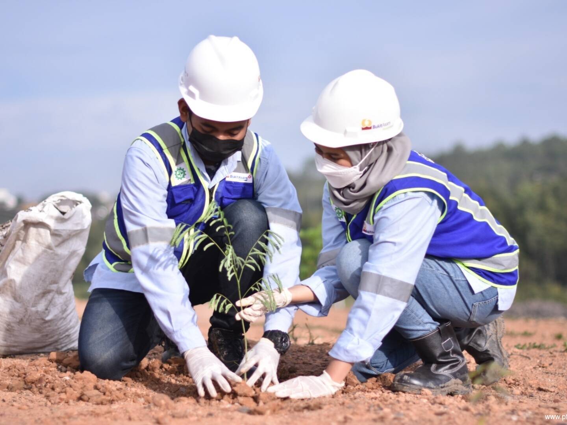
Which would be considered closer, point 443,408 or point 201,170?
point 443,408

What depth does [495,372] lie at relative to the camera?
3.39 metres

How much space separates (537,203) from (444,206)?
4793cm

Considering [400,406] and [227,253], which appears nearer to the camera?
[400,406]

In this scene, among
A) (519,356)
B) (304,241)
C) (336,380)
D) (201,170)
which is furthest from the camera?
(304,241)

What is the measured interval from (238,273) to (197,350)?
0.61 metres

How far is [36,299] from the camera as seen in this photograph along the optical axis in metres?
4.03

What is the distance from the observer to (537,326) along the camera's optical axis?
8.70 meters

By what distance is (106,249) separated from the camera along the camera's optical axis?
12.0ft

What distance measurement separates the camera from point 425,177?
2.96 meters

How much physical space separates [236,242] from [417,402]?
1.30 meters

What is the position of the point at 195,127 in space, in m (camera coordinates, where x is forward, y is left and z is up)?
(3.29, 0.47, 0.46)

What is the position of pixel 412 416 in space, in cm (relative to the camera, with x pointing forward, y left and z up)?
(245, -51, -81)

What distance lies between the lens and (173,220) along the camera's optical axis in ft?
10.6

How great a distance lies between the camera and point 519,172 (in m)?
77.0

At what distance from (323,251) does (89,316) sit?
1409 millimetres

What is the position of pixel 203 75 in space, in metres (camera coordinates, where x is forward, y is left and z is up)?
(3.24, 0.42, 0.72)

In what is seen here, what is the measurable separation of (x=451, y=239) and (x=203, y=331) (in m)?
3.36

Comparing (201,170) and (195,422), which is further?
(201,170)

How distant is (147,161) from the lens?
128 inches

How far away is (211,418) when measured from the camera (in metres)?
2.53

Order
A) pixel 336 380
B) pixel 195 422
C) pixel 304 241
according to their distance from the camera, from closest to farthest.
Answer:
pixel 195 422
pixel 336 380
pixel 304 241

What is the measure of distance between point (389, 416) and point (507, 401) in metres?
0.72
